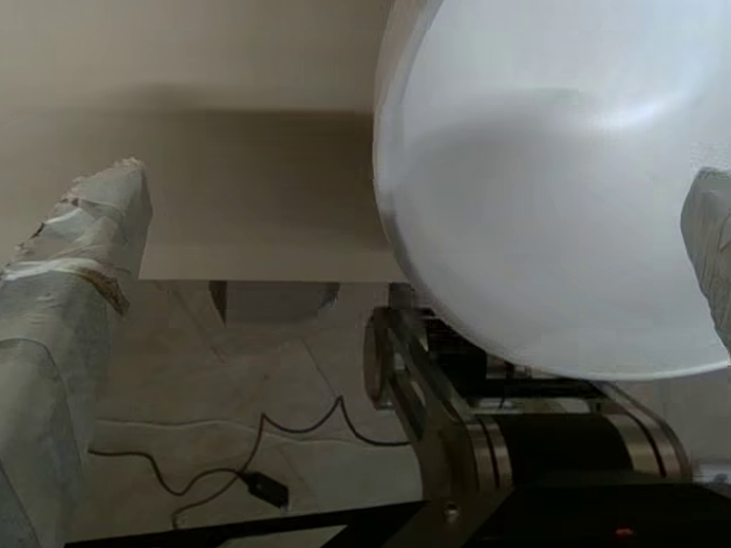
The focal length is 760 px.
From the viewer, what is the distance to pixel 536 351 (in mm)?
148

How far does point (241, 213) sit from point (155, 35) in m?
0.053

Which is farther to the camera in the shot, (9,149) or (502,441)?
(502,441)

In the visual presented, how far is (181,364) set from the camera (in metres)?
1.531

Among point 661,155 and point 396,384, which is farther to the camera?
point 396,384

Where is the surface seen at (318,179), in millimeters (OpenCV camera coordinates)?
(-12, -24, 191)

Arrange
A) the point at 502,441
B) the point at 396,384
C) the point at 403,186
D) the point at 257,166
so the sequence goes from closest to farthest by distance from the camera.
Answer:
the point at 403,186 → the point at 257,166 → the point at 502,441 → the point at 396,384

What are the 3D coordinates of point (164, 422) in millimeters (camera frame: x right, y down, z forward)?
(-428, 315, 1623)

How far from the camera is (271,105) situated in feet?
0.573

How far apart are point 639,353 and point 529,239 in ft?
0.106

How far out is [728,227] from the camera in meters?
0.112

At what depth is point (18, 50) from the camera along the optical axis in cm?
15.8

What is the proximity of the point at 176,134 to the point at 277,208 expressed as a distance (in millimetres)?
33

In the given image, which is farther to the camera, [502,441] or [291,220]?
[502,441]

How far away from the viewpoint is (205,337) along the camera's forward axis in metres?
1.495

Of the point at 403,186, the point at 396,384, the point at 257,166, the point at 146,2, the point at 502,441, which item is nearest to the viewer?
the point at 403,186

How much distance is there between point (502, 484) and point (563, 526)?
0.171 ft

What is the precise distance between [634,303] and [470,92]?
0.058 meters

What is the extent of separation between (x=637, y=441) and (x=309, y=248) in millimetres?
449

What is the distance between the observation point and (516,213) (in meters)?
0.161

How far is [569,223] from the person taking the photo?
0.166m

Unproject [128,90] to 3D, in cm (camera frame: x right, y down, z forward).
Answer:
(-5.3, -4.2, 16.7)

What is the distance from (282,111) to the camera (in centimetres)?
17.6
